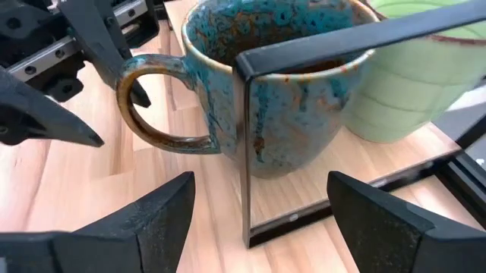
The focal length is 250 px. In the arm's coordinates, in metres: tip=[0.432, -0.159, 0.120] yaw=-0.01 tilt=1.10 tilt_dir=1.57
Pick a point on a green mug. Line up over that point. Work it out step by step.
Green mug: pixel (424, 69)
Spot straight below the gripper: (265, 179)
Offset right in the picture ≈ 0.091 m
Offset up in the picture ≈ 0.061 m
Picture right, in the arm's axes = (cos(yaw), sin(yaw)) = (cos(-0.01), sin(-0.01)) = (1.000, -0.010)
Picture up, in the arm's axes = (-sin(yaw), cos(yaw)) = (0.010, 1.000)
Move = offset right * picture right + offset up * picture up = 0.091 * (1.000, -0.010) + 0.061 * (0.010, 1.000) = (0.092, 0.060) m
Target = tip + move = (0.432, -0.159) + (0.092, 0.060) = (0.524, -0.099) m
Length of the move = sqrt(0.092^2 + 0.060^2) = 0.110 m
Lined up before moving (within 0.02 m)? 0.110 >= 0.02, so no
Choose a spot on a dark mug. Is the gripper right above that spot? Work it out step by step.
Dark mug: pixel (215, 20)
Spot straight below the gripper: (265, 179)
Offset right in the picture ≈ -0.026 m
Offset up in the picture ≈ 0.093 m
Picture right, in the arm's axes = (cos(yaw), sin(yaw)) = (cos(-0.01), sin(-0.01)) = (1.000, -0.010)
Picture up, in the arm's axes = (-sin(yaw), cos(yaw)) = (0.010, 1.000)
Move = offset right * picture right + offset up * picture up = -0.026 * (1.000, -0.010) + 0.093 * (0.010, 1.000) = (-0.025, 0.093) m
Target = tip + move = (0.432, -0.159) + (-0.025, 0.093) = (0.407, -0.066) m
Length of the move = sqrt((-0.025)^2 + 0.093^2) = 0.096 m
Lined up (within 0.02 m)? 0.096 >= 0.02, so no
